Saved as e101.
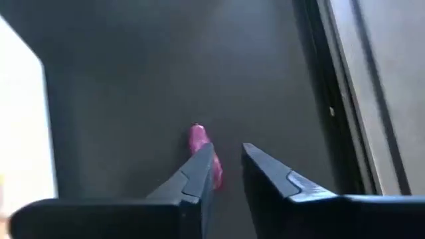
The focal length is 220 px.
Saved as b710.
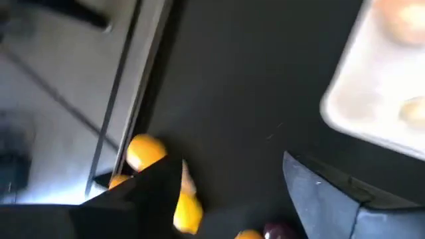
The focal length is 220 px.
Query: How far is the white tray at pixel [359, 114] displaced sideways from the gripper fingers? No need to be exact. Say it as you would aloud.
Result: right by one hundred fifty-seven millimetres
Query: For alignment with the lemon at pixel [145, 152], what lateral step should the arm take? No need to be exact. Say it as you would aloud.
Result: left by one hundred twenty-seven millimetres
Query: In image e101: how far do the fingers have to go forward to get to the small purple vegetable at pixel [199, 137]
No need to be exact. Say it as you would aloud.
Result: eighty-six millimetres
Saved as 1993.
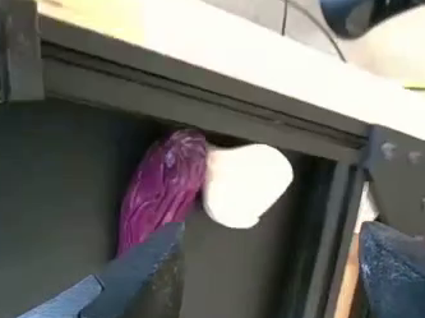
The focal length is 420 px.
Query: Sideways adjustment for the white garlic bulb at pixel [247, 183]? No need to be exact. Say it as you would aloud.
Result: left by ten millimetres
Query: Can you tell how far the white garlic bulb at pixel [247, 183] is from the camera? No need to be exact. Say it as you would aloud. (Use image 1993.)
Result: one hundred fifty-nine millimetres
